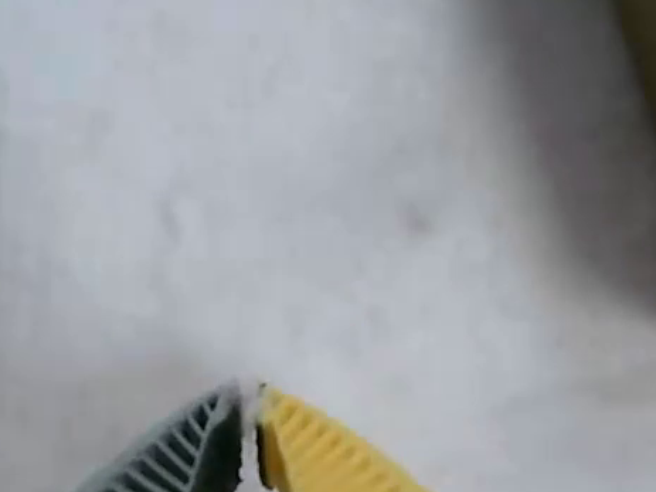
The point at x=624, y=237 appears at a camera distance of 6.5 inches.
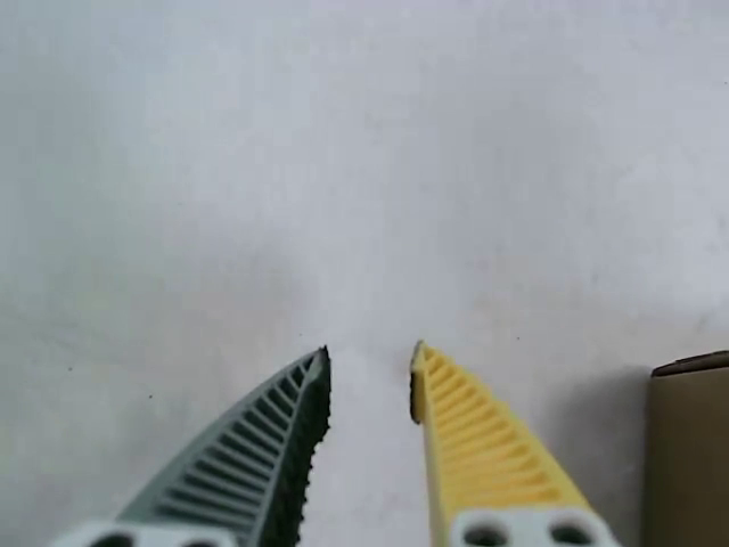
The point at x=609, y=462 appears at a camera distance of 7.5 inches.
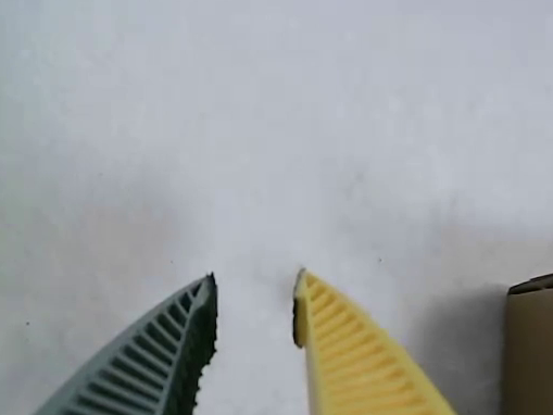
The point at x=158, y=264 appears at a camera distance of 7.3 inches.
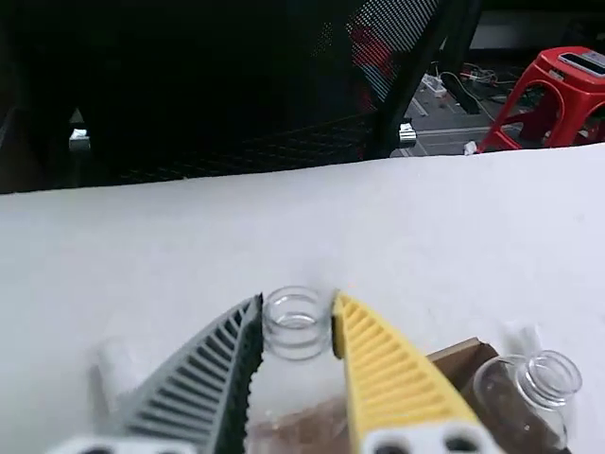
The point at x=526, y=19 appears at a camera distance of 79.0 inches.
